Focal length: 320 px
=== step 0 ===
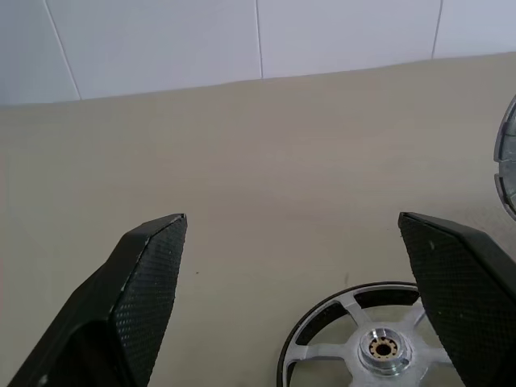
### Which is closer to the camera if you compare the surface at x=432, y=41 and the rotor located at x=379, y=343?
the rotor located at x=379, y=343

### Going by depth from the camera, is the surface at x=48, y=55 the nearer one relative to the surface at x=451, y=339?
no

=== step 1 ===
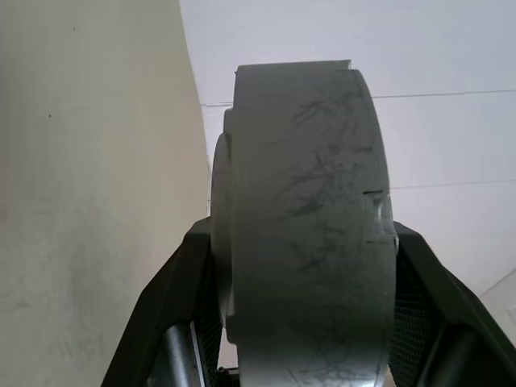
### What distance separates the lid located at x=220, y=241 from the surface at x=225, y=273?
0.7 cm

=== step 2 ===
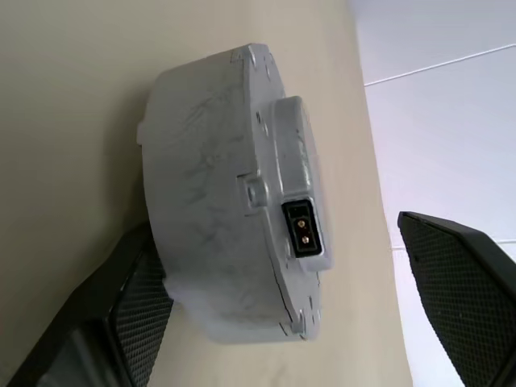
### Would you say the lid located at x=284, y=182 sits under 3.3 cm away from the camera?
no

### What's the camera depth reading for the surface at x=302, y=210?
7.9 cm

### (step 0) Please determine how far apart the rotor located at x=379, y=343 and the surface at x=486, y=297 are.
7.2 cm

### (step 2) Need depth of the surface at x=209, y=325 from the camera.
8.7 cm

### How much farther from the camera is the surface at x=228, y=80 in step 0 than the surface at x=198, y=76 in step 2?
53.3 cm

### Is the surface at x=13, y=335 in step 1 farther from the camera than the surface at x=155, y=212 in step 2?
yes

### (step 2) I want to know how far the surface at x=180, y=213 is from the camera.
7.2 cm

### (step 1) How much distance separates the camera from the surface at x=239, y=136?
6.9 cm

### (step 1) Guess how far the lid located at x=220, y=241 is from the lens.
7.1 cm

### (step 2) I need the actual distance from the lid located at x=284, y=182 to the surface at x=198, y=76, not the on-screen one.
3.6 cm

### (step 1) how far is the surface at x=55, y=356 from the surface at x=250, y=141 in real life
18.4 cm

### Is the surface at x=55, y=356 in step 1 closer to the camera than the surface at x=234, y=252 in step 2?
no

